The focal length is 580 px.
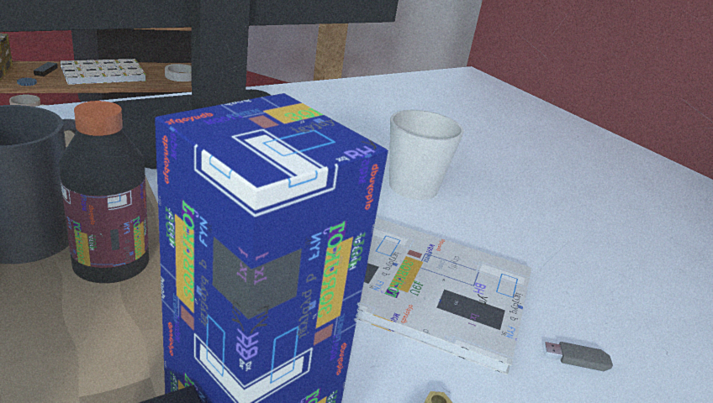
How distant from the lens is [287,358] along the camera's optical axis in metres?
0.266

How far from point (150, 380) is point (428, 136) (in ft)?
1.300

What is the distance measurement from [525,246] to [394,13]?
37.5 centimetres

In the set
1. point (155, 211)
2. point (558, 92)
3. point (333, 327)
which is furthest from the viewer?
point (558, 92)

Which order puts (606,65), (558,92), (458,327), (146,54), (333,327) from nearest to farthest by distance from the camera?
1. (333,327)
2. (458,327)
3. (606,65)
4. (558,92)
5. (146,54)

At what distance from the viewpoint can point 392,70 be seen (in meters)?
2.768

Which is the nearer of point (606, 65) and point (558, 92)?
point (606, 65)

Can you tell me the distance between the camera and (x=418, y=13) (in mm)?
2607

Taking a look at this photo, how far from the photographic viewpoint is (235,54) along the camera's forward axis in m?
0.644

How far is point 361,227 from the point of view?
0.260 metres

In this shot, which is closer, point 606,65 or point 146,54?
point 606,65

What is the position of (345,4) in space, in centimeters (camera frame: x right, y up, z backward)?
(-1.3, 24.5, -72.6)

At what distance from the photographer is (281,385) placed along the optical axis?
27.3 cm

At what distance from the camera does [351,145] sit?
245 mm

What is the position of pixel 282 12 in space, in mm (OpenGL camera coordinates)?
(-87, 221, -681)

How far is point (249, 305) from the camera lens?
22.9cm

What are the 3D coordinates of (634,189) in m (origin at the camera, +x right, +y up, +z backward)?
(0.345, 0.015, -0.726)

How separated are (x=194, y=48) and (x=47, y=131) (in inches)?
8.27

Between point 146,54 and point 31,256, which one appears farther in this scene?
point 146,54

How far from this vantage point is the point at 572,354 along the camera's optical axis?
0.438m

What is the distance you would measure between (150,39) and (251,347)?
2.116 meters

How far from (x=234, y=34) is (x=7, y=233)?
0.312 metres

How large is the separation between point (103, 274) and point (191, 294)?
0.687 feet
